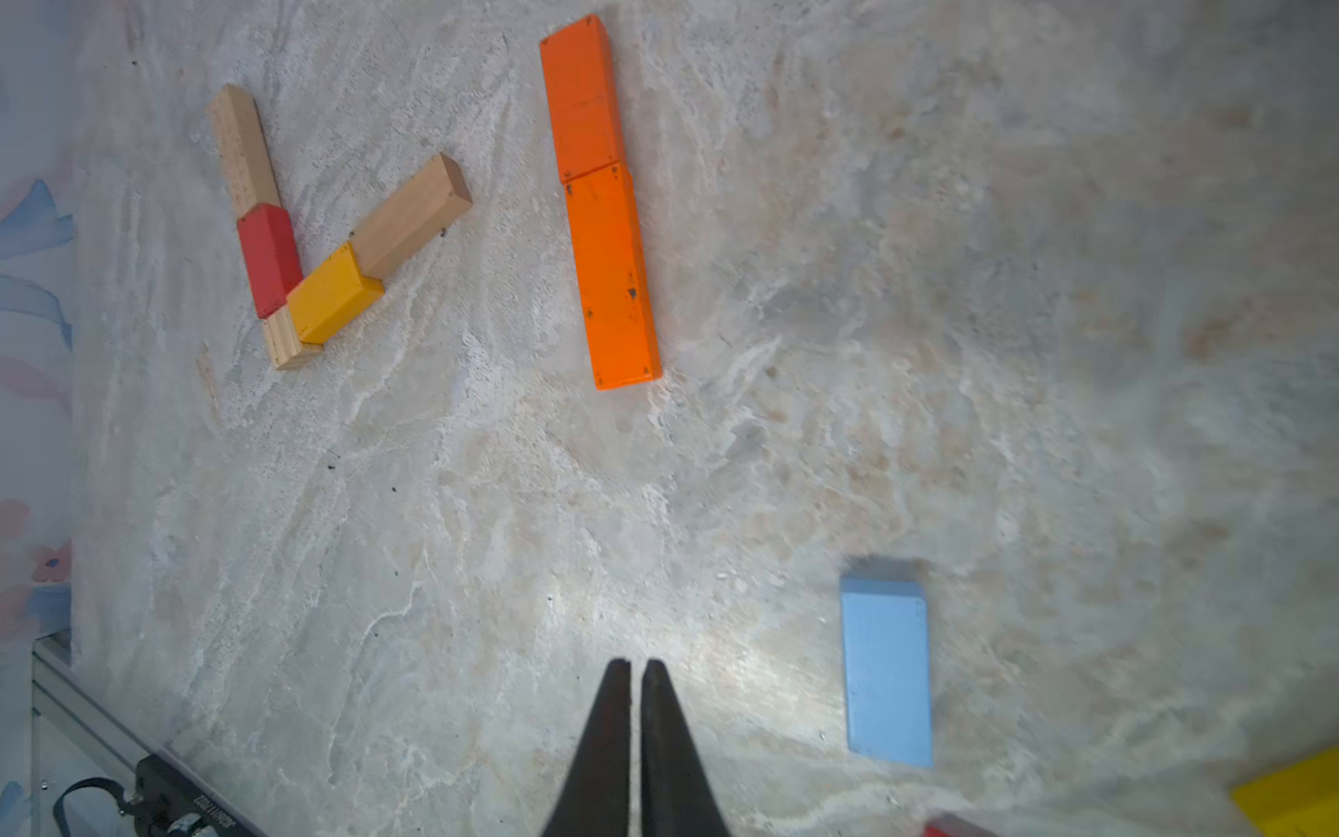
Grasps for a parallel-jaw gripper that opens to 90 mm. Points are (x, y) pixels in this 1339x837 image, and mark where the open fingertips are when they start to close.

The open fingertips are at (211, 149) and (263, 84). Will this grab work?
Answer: No

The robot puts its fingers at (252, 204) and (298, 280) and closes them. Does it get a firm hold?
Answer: No

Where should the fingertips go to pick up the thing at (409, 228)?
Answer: [[342, 221], [365, 351]]

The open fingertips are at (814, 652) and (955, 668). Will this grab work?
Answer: Yes

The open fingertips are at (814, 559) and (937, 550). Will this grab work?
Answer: No

